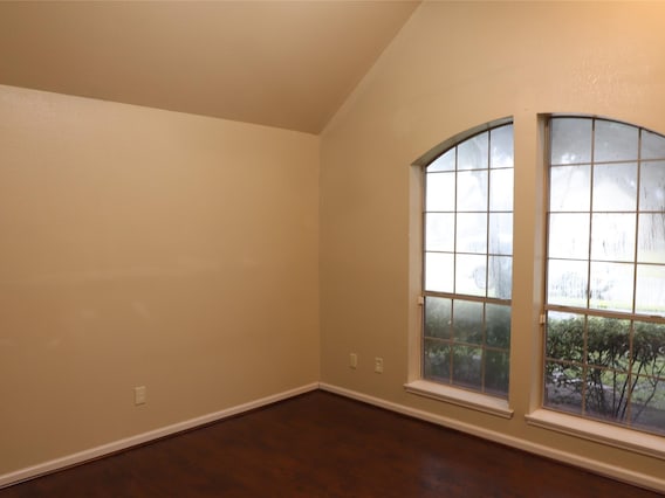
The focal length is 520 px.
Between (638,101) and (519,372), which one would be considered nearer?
(638,101)

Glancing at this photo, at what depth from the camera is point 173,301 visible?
3.66 metres

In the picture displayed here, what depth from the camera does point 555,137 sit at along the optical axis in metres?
3.39

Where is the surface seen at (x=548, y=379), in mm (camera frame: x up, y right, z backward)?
(-878, 1451, -3506)

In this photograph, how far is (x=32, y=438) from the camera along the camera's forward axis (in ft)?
9.89

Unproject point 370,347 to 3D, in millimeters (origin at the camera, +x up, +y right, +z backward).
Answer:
(-828, 317, -4323)

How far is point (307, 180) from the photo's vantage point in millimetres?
4581

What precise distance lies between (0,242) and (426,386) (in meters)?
3.06

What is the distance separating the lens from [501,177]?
12.0 ft

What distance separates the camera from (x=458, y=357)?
3.96 m

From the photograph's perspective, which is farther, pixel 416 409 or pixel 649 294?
pixel 416 409

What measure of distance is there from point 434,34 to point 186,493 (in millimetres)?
3454

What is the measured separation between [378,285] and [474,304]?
79 centimetres

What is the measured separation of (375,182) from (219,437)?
2.28 metres

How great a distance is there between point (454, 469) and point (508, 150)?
2.14 m

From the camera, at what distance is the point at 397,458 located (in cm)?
334

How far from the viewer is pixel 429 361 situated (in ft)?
13.6

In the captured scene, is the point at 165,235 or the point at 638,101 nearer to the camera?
the point at 638,101

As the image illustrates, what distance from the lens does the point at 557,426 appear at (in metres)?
3.26

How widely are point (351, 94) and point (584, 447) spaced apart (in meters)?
3.07

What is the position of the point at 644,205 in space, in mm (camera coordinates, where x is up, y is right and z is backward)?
(259, 1836, -3085)
